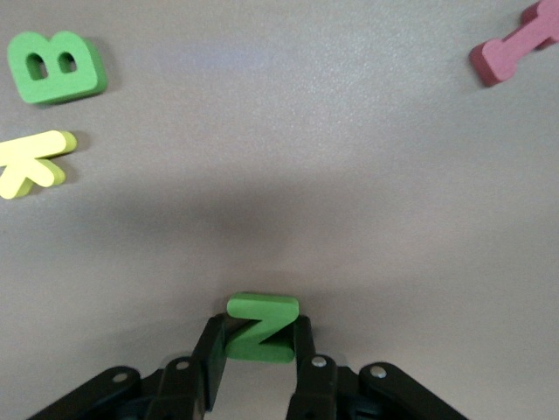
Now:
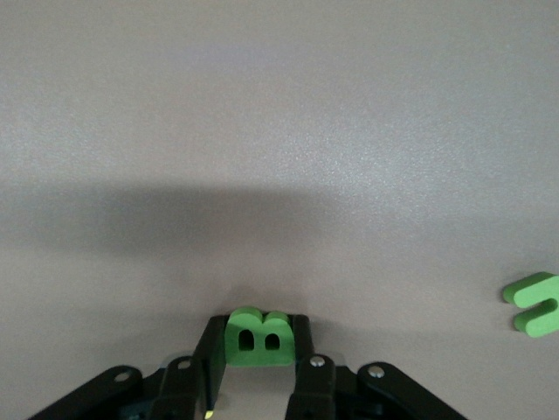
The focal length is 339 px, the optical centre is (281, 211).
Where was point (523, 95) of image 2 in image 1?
out of view
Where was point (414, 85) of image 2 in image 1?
out of view
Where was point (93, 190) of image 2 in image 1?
out of view
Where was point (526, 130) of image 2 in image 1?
out of view
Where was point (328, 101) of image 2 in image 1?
out of view
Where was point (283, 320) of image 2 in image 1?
moved
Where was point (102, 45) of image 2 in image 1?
out of view
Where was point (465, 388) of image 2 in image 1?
[339, 24]
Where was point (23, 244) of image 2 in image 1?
out of view
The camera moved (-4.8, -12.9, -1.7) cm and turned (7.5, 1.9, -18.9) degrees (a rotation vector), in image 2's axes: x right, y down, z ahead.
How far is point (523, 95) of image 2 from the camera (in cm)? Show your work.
In image 1: out of view, so can't triangulate
Estimated depth ≈ 14.7 cm
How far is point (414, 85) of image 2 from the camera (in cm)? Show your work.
In image 1: out of view, so can't triangulate
Estimated depth ≈ 14.8 cm
